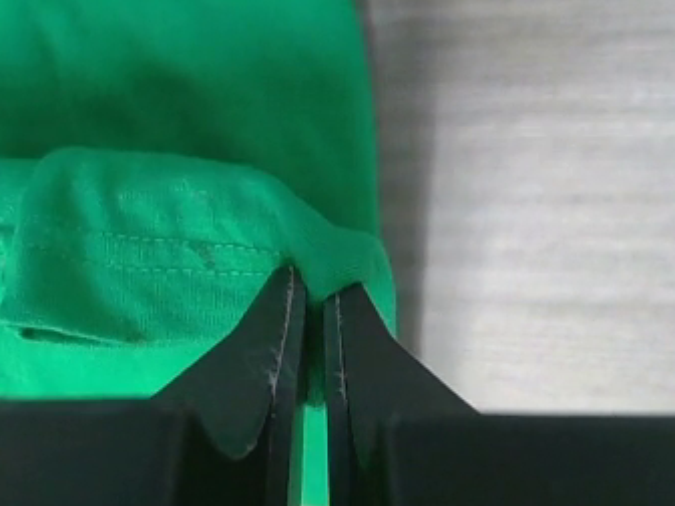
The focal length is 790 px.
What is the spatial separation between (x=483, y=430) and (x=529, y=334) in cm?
18.6

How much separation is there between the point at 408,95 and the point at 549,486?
162 mm

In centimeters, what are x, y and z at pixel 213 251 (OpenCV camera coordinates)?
(-2.3, 0.0, 14.8)

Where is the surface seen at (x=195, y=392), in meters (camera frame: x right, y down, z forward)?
(-0.015, 0.015, 0.086)

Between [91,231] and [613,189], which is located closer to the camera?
[91,231]

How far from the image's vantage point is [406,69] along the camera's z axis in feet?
0.606

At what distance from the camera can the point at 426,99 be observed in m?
0.187

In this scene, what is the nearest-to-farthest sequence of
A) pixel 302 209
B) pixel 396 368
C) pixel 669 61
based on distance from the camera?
1. pixel 396 368
2. pixel 302 209
3. pixel 669 61

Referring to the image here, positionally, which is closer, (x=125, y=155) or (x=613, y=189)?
(x=125, y=155)

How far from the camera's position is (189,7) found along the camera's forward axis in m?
0.175

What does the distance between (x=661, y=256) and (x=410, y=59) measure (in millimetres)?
78

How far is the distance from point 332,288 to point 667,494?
9.6 centimetres

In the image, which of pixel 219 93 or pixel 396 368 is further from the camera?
pixel 219 93

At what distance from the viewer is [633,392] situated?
0.216m

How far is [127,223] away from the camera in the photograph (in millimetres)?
152

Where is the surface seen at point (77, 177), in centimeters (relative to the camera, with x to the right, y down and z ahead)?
(-5.2, -1.5, 15.6)

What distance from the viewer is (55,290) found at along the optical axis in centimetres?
15.3

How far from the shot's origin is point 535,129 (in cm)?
18.4

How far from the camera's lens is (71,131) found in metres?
0.201

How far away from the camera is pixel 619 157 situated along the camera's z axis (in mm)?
182

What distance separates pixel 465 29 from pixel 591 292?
0.076m

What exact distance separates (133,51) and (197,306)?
0.070 m

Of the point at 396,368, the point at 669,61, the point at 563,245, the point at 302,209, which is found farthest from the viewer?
the point at 563,245
